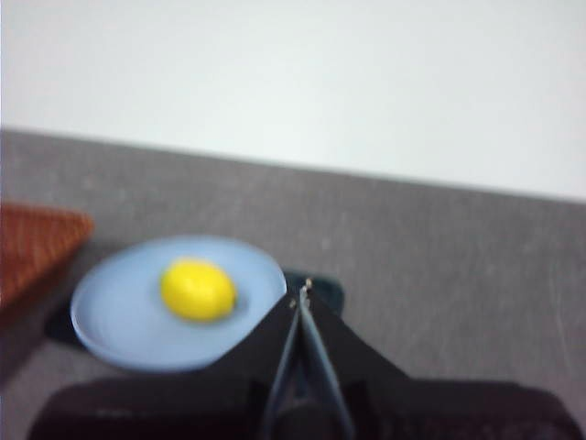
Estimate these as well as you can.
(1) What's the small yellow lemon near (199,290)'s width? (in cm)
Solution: 6.8 cm
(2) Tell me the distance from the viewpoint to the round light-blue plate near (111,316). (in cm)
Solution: 39.3 cm
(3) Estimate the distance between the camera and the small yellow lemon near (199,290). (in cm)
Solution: 37.4 cm
